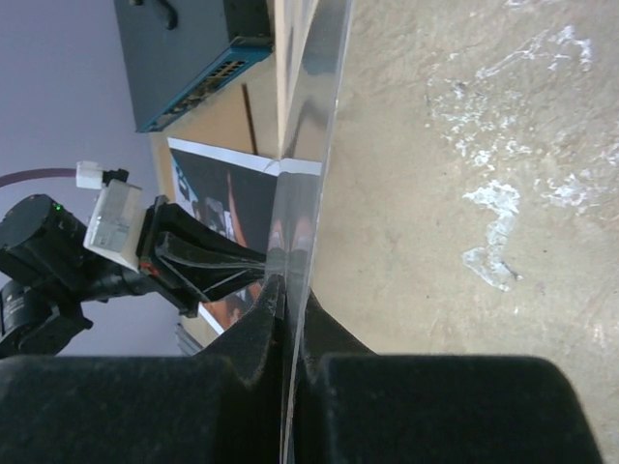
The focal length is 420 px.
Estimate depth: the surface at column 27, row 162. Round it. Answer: 77 centimeters
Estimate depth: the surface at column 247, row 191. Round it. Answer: 48 centimeters
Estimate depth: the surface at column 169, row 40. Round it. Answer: 50 centimeters
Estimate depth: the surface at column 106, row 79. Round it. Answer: 84 centimeters
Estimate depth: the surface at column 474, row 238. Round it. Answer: 25 centimeters
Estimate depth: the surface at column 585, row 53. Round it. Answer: 18 centimeters
